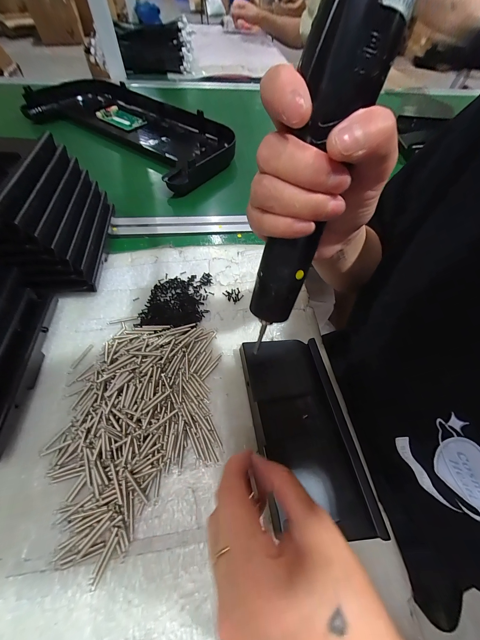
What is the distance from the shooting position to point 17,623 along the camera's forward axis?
0.169 metres

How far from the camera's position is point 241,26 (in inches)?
41.91

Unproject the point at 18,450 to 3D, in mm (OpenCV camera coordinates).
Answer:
(-199, 118, 223)

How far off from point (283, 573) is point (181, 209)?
47.5 centimetres

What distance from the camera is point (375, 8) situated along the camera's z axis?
0.109 m

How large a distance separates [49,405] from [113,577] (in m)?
0.154

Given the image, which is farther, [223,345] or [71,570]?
[223,345]

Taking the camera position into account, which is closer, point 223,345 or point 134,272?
point 223,345

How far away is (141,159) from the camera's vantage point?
49.9 cm

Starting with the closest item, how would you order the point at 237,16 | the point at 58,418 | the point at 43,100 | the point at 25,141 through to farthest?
1. the point at 58,418
2. the point at 25,141
3. the point at 43,100
4. the point at 237,16

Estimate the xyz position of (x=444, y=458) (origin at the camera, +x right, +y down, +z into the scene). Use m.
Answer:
(0.136, 0.092, 0.165)

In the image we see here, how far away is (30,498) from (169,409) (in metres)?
0.126

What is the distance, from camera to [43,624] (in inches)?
6.68

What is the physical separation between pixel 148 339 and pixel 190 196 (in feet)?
1.006

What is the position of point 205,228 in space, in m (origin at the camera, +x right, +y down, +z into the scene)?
(-0.056, -0.151, 0.408)

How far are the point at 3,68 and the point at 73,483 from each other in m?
2.005

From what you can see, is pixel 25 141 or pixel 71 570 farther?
pixel 25 141

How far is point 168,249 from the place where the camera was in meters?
0.362

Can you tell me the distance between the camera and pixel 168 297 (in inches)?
12.49

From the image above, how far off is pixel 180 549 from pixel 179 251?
328 millimetres

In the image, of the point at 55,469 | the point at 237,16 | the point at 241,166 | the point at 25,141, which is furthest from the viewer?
the point at 237,16

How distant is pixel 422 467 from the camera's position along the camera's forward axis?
7.40 inches

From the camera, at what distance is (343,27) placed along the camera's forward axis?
0.108 metres
